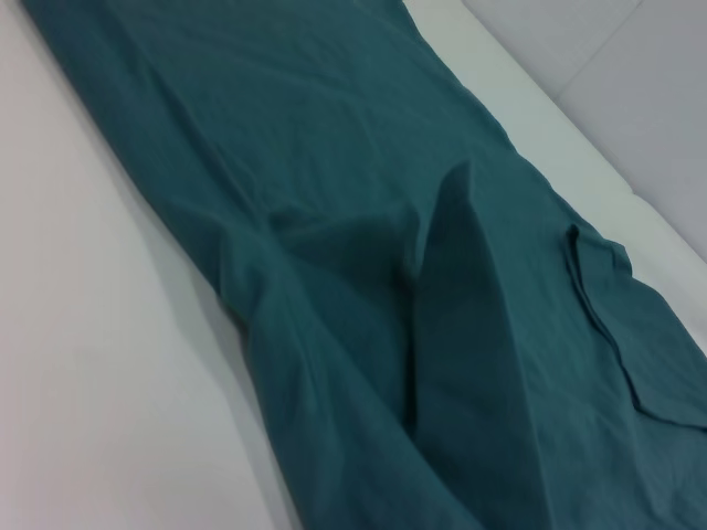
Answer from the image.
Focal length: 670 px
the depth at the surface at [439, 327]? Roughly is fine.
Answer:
Approximately 31 cm.
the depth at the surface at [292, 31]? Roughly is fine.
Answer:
Approximately 55 cm.
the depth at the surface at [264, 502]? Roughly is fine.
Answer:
Approximately 23 cm.
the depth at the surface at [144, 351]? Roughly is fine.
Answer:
Approximately 24 cm.
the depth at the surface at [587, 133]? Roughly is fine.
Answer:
Approximately 98 cm.
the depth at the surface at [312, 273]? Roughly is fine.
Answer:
Approximately 33 cm.
